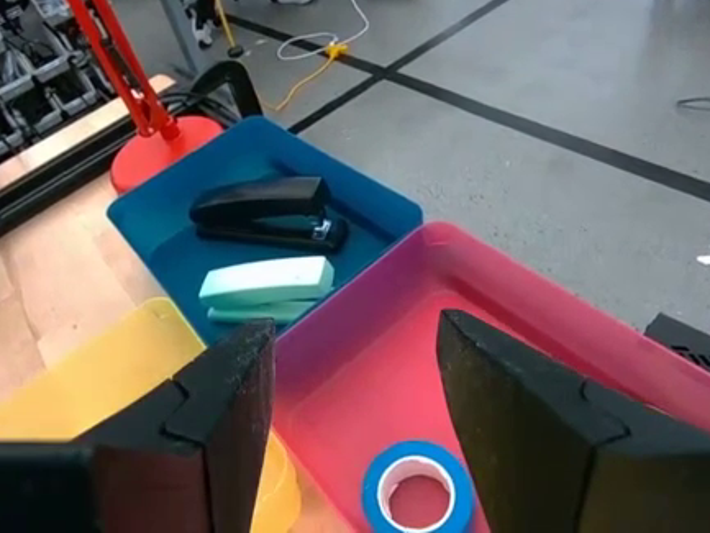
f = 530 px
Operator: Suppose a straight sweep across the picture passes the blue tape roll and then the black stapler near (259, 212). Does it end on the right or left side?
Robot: Left
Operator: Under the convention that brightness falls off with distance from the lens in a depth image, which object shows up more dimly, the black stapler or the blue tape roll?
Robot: The black stapler
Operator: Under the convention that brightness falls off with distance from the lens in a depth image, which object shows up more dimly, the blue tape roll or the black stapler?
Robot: The black stapler
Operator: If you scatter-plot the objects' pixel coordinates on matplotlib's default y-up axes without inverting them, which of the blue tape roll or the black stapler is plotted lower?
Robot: The black stapler
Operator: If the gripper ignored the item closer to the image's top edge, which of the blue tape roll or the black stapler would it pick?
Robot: The blue tape roll
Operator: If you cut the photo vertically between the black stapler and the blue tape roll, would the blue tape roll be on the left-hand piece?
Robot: No
